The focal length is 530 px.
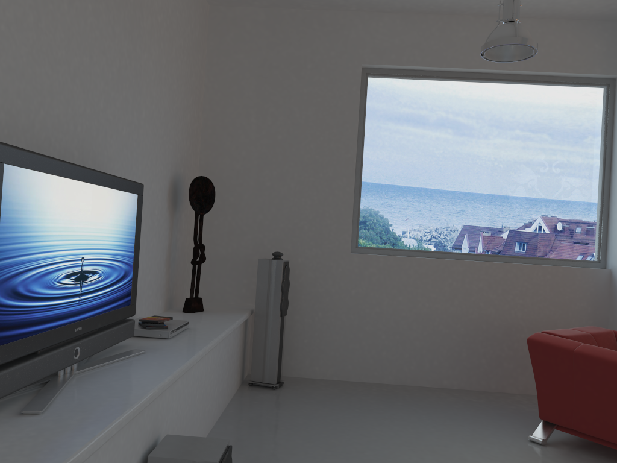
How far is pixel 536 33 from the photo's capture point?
500 centimetres

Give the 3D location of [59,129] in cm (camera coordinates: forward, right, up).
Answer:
(256, -120, 49)

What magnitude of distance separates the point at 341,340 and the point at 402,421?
1.20m

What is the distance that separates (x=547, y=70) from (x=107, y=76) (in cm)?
394

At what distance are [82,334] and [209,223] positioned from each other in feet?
9.10

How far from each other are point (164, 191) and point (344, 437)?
88.8 inches

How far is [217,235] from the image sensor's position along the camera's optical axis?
5.12 metres

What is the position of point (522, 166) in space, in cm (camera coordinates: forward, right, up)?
(511, 204, 63)

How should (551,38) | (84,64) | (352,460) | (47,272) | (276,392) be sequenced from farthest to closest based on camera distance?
1. (551,38)
2. (276,392)
3. (352,460)
4. (84,64)
5. (47,272)

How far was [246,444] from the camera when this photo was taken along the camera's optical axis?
336 cm

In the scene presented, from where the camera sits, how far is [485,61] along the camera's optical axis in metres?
5.02

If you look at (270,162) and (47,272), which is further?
(270,162)

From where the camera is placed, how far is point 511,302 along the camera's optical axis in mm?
4967

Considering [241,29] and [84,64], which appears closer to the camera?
[84,64]

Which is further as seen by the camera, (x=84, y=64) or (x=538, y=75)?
(x=538, y=75)

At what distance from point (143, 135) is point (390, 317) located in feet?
9.06

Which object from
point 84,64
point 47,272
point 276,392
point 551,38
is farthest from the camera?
point 551,38

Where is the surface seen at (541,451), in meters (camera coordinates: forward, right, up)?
(3.55, 1.55, -1.46)

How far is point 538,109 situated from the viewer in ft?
16.8

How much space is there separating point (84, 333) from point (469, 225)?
3.76 meters

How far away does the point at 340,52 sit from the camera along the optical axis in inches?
200

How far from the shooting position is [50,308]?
6.97 feet

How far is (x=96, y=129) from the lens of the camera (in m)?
2.95
